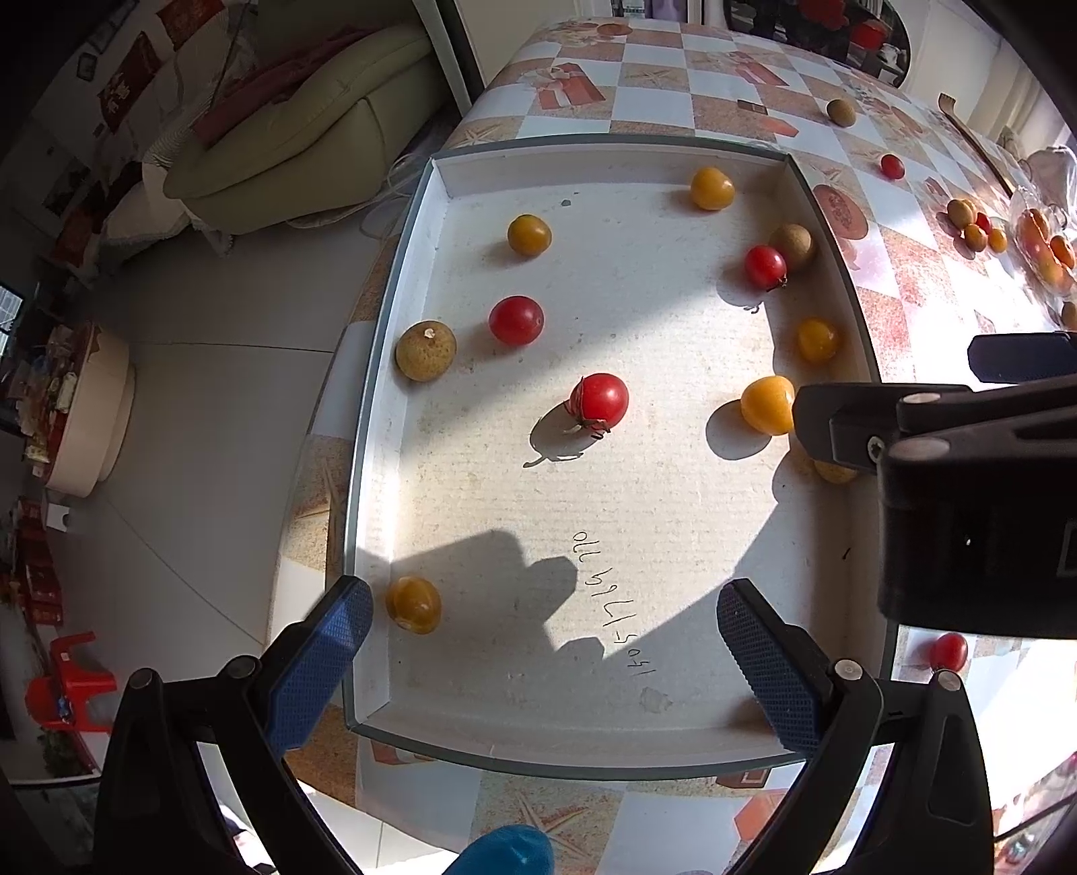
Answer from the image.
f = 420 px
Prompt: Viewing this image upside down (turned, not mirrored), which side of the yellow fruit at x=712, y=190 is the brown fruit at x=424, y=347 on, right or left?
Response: right

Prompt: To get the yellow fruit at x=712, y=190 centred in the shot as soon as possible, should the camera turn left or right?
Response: right

